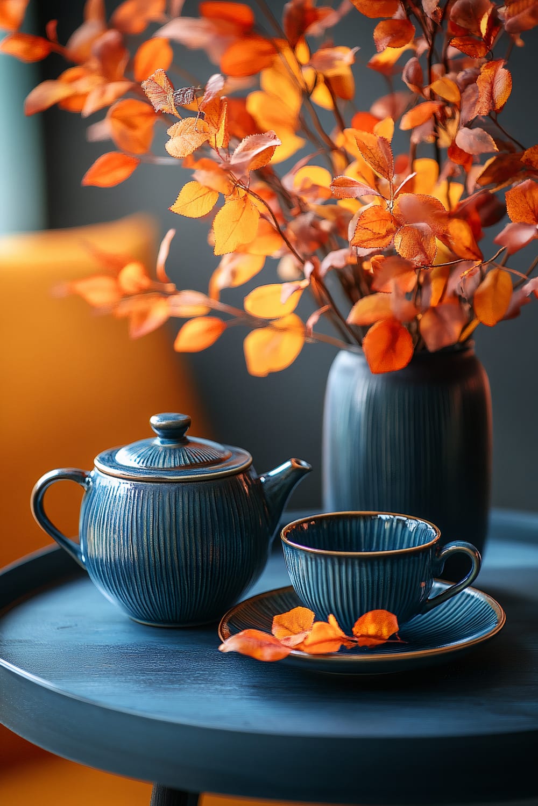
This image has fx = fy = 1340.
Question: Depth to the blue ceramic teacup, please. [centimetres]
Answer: Approx. 67.9 centimetres.

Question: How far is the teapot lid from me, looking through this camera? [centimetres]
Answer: Approx. 74.9 centimetres.

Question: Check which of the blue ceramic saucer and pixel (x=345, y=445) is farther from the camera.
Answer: Pixel (x=345, y=445).

